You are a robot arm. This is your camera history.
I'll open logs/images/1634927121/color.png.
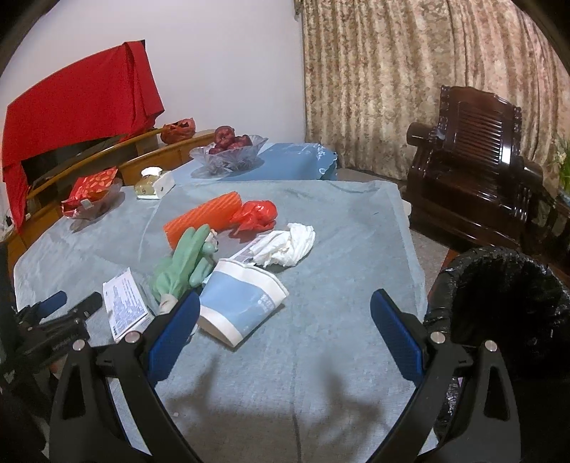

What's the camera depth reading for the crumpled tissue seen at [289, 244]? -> 0.3 m
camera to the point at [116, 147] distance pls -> 0.9 m
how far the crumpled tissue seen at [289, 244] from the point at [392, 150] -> 2.0 m
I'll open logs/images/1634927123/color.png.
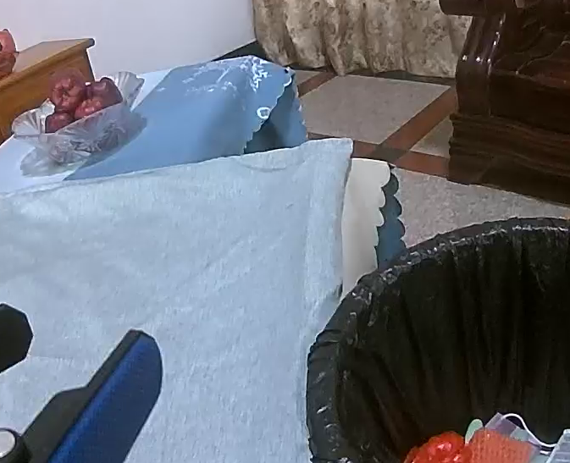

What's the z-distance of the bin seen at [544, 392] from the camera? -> 0.5 m
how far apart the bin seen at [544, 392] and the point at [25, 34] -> 2.0 m
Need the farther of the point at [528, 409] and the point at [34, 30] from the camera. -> the point at [34, 30]
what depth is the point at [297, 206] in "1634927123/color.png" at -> 0.5 m
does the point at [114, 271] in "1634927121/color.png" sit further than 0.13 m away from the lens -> yes
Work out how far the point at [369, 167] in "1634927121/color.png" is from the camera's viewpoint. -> 2.0 m
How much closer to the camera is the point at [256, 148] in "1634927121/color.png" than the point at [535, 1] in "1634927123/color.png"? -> 0.8 m
